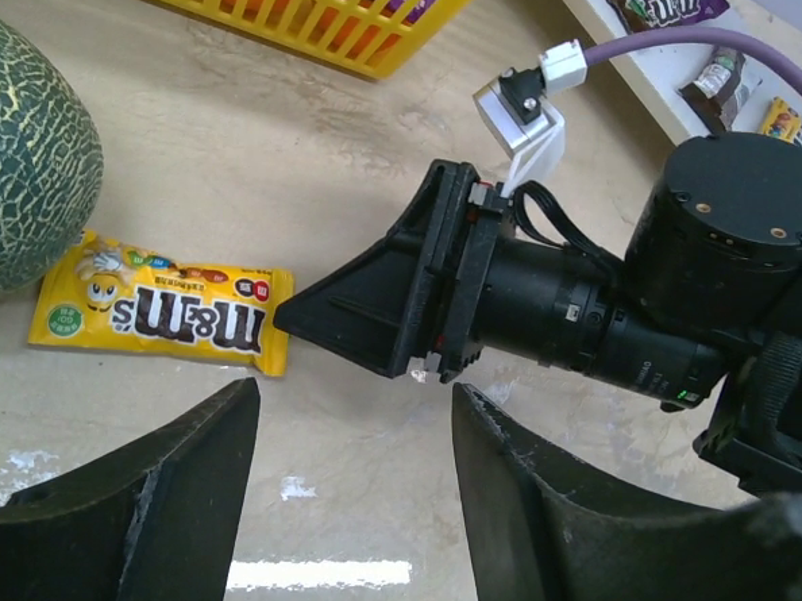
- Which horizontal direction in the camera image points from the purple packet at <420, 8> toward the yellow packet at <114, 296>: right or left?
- Left.
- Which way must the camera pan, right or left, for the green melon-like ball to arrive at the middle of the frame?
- Left.
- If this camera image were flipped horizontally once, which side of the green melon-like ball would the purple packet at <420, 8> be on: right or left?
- Left.
